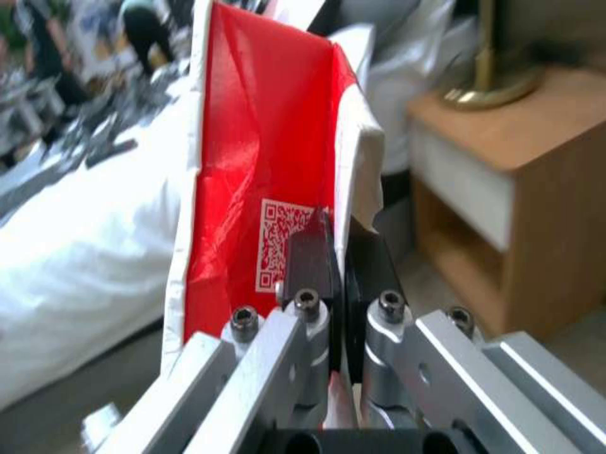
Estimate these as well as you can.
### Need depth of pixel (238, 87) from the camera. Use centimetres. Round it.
14

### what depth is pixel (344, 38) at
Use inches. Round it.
31

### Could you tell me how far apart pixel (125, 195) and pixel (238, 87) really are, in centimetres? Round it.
75

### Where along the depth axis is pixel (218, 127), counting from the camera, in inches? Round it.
6

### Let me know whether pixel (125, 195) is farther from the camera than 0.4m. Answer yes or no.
Yes

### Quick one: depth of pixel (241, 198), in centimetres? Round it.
14

